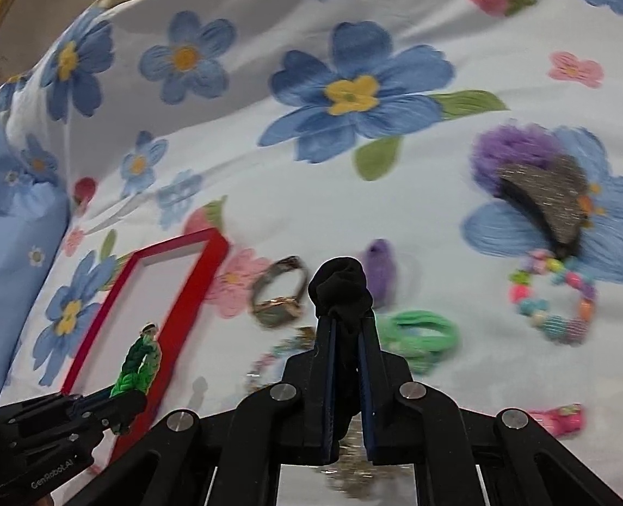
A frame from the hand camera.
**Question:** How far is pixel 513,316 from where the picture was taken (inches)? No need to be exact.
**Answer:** approximately 7 in

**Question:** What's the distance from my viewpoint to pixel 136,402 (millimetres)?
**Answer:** approximately 199 mm

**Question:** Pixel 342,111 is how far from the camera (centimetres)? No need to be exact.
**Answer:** approximately 42 cm

